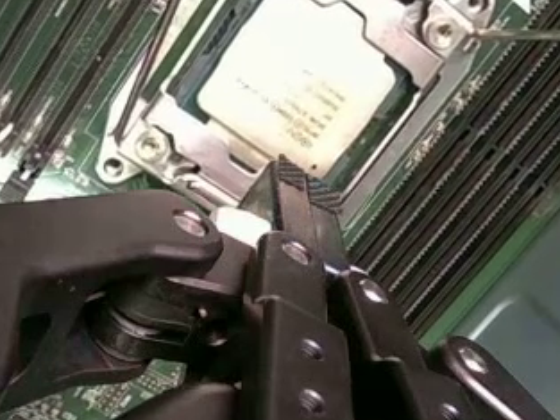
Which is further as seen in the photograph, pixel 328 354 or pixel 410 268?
pixel 410 268

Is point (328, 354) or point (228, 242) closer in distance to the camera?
point (328, 354)

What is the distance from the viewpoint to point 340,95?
0.630ft

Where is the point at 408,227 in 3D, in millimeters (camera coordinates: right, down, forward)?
(38, 5, 215)

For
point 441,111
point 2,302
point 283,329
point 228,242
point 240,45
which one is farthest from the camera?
point 441,111

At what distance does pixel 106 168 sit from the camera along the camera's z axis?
0.199m

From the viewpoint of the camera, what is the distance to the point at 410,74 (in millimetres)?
195

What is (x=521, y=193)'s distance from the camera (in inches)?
8.51

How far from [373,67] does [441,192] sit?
0.045m

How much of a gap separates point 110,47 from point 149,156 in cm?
3.0

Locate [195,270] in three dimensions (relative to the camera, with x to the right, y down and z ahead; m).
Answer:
(-0.013, 0.010, 0.111)

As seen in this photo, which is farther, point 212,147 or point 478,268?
point 478,268

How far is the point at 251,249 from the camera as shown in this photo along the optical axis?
5.19 inches

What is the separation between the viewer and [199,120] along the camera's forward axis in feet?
0.626

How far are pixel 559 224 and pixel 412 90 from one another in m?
0.065

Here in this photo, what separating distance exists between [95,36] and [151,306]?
0.100 meters

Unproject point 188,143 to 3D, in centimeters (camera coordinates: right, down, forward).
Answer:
(-2.5, -1.8, 19.2)

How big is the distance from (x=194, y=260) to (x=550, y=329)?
0.129 m

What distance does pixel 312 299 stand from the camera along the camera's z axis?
0.115 meters

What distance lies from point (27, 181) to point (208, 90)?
0.057m

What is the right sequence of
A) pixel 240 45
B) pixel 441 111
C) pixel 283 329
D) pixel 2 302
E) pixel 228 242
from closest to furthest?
pixel 2 302 < pixel 283 329 < pixel 228 242 < pixel 240 45 < pixel 441 111

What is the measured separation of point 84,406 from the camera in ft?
0.732

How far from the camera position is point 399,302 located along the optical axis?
0.727ft
